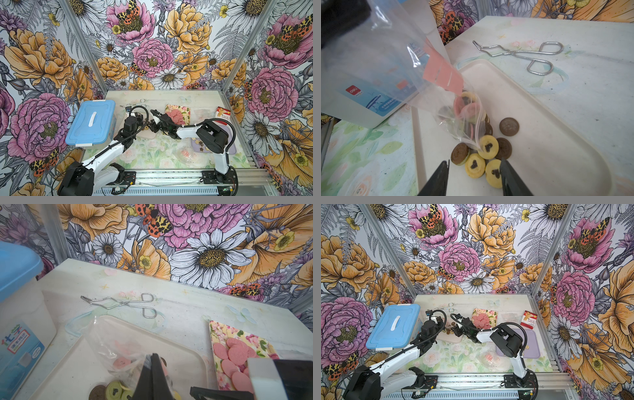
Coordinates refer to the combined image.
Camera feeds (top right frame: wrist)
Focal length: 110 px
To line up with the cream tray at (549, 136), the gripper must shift right.
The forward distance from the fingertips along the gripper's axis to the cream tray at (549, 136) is 5.7 centimeters.
